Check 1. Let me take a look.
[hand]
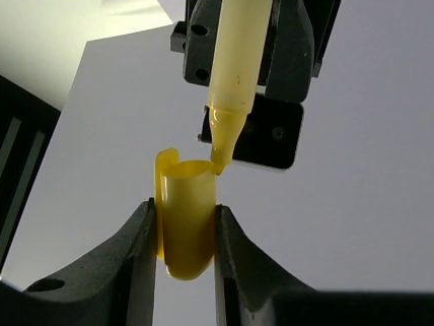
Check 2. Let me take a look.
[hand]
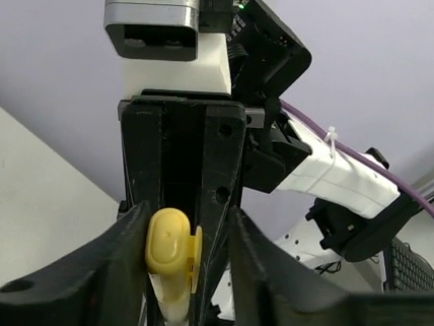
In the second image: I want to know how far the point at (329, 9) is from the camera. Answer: about 71.4 centimeters
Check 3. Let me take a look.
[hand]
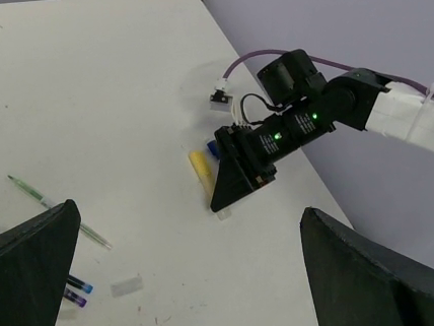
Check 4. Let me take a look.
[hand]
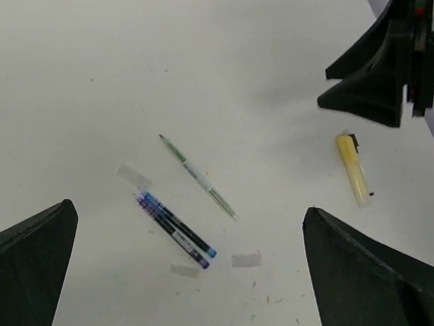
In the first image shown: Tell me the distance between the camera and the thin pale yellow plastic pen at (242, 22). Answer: about 10.9 centimeters
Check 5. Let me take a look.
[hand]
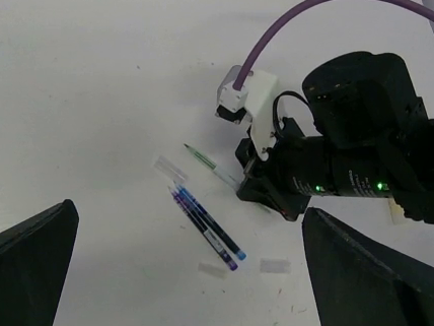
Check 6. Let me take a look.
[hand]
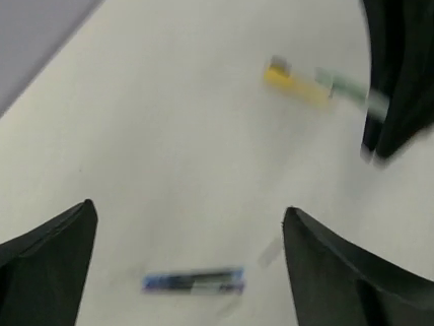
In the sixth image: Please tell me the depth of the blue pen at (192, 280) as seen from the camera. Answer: about 45.0 centimeters
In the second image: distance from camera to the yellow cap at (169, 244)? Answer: about 12.8 centimeters
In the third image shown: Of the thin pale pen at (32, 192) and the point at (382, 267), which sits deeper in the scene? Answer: the thin pale pen at (32, 192)
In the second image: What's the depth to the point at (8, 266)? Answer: about 53.8 centimeters
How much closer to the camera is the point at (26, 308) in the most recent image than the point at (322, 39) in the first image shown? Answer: 8.9 centimeters
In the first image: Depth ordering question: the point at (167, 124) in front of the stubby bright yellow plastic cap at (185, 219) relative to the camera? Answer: no
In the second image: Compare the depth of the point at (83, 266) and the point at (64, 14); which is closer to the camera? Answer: the point at (83, 266)
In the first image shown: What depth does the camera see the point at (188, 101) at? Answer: about 85.6 centimeters
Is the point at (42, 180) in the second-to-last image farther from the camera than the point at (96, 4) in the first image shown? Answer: no
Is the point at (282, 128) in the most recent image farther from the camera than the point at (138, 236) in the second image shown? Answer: yes
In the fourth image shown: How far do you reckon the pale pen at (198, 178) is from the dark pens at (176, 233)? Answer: about 7.9 centimeters
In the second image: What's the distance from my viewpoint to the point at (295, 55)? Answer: about 28.0 centimeters
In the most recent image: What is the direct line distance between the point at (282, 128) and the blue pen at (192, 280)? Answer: about 24.0 centimeters
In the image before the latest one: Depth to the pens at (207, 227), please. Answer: about 45.8 centimeters
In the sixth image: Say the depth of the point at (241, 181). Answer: about 51.5 centimeters
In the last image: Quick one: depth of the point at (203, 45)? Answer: about 62.2 centimeters
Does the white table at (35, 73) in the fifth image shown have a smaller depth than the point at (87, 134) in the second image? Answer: yes
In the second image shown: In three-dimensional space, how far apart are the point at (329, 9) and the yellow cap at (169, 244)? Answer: about 69.2 centimeters
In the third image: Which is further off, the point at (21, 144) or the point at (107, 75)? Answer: the point at (107, 75)
